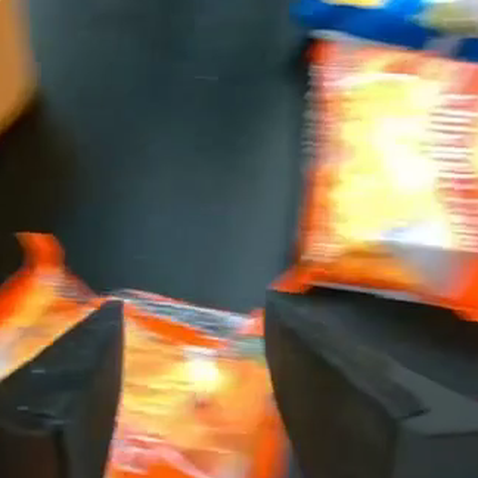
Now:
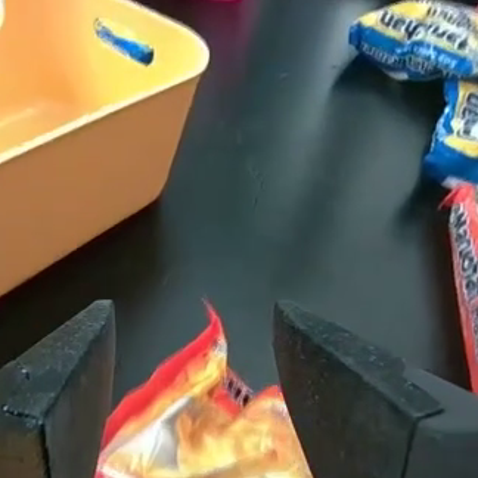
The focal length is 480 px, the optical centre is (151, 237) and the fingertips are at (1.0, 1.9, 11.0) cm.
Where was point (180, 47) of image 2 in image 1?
out of view
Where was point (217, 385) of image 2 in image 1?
[58, 302]
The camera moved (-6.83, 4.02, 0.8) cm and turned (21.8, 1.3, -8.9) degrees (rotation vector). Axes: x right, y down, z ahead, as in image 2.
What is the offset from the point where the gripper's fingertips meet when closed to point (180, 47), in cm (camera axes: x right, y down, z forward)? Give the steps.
In image 1: out of view, so can't triangulate
Depth by eye ≈ 22.3 cm
Right of the camera = (x − centre x) × depth ÷ focal length = (180 − 151) × 22.3 ÷ 480 = 1.3 cm
Down from the camera = (y − centre y) × depth ÷ focal length = (47 − 237) × 22.3 ÷ 480 = -8.8 cm
From the fingertips = (right, down, depth) − fingertips = (1.3, -8.8, 22.3) − (1.0, 1.9, 11.0) = (0.3, -10.7, 11.3) cm
Between the fingers? no
